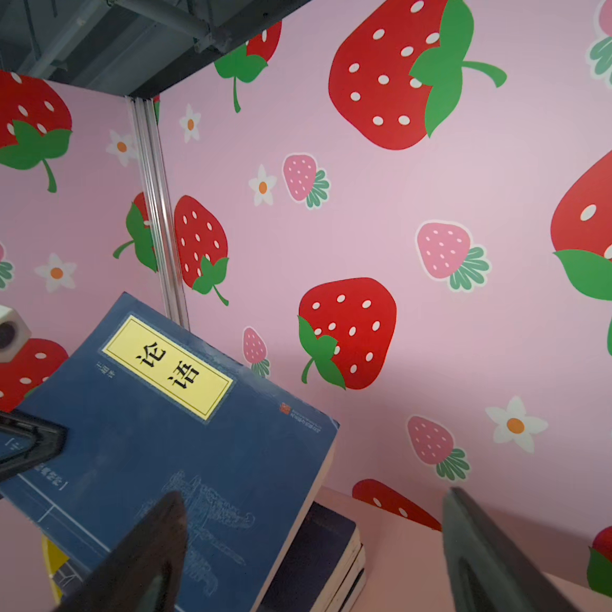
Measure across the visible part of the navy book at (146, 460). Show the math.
Physical size ≈ 18.8 cm
Opposite edges: (33, 391), (288, 547)
Size in pixels = √((288 − 33)² + (547 − 391)²) = 299 px
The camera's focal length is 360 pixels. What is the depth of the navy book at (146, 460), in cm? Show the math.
Depth = focal length × physical size ÷ size in pixels = 360 × 18.8 ÷ 299 = 22.6 cm
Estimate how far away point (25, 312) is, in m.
0.586
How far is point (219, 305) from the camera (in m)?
0.724
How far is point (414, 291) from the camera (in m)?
0.473
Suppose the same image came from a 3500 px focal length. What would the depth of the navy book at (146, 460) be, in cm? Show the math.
Depth = focal length × physical size ÷ size in pixels = 3500 × 18.8 ÷ 299 = 220.1 cm
